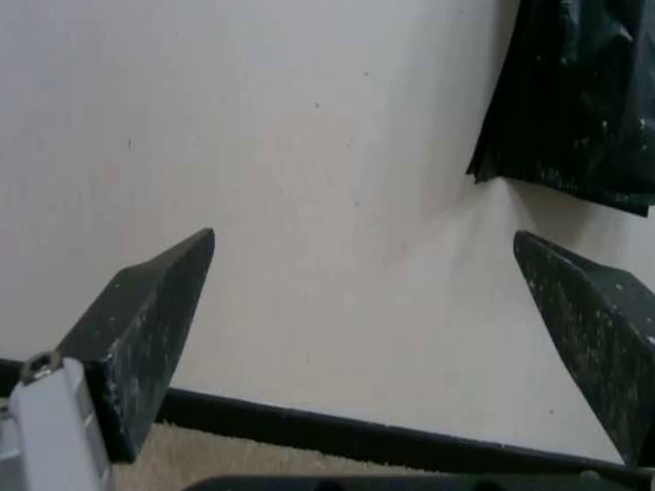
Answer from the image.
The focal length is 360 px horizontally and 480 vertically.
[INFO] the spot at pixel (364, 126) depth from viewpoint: 52.0 cm
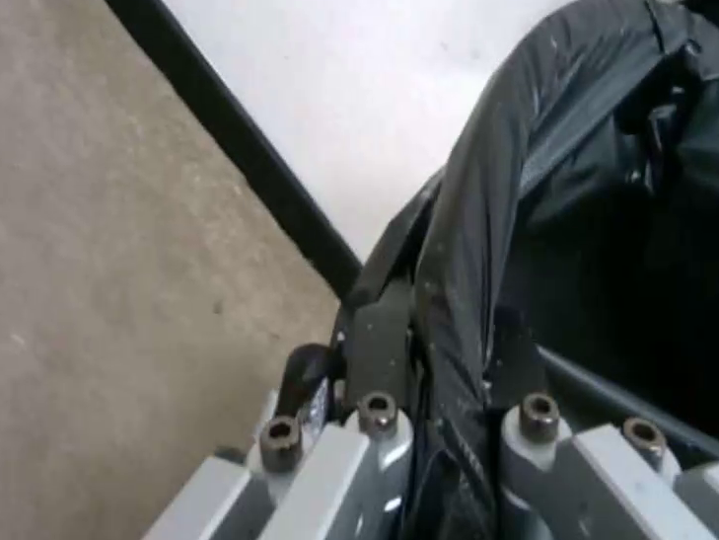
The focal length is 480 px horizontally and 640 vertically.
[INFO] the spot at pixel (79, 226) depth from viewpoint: 45.7 cm
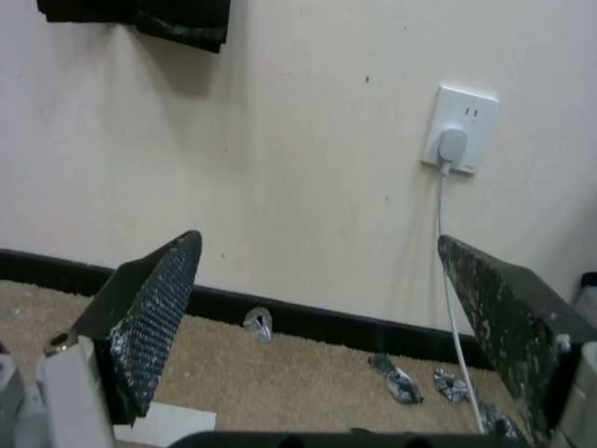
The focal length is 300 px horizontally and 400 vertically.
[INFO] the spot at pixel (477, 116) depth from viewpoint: 45.1 cm
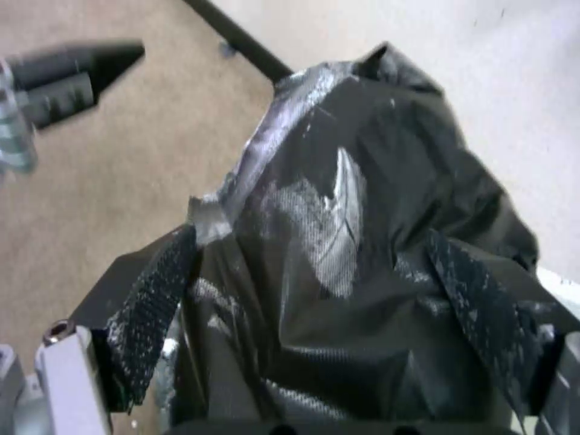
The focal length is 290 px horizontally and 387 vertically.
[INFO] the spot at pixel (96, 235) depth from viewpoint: 58.1 cm
